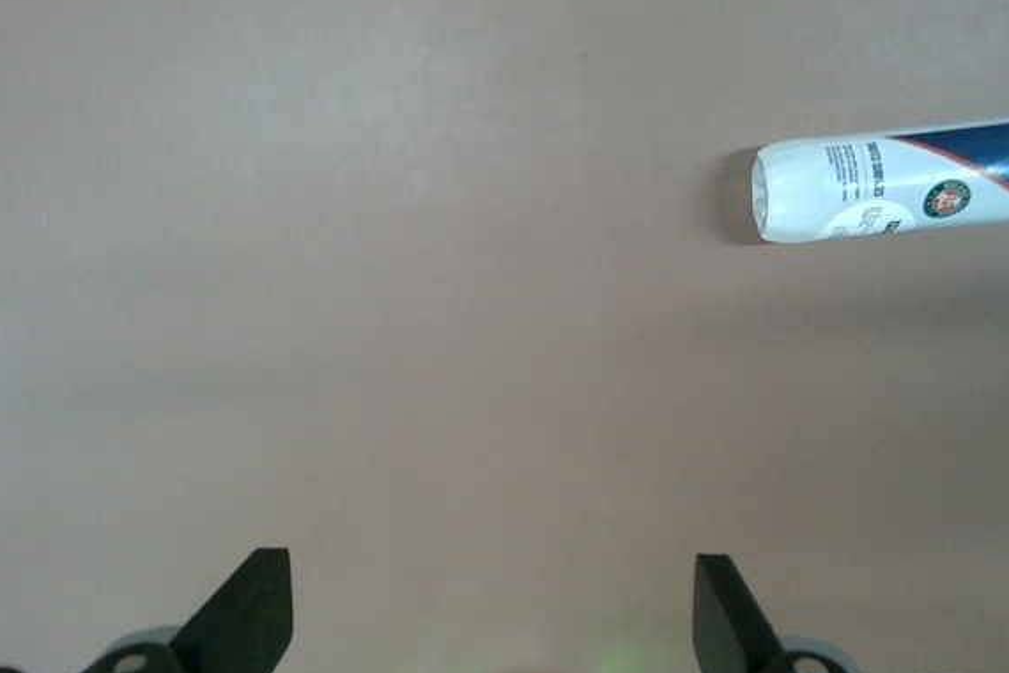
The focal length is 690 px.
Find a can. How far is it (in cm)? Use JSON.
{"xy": [1001, 170], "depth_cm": 45.5}
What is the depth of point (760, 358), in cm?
58.3
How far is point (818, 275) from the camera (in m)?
0.56
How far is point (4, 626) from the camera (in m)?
0.76
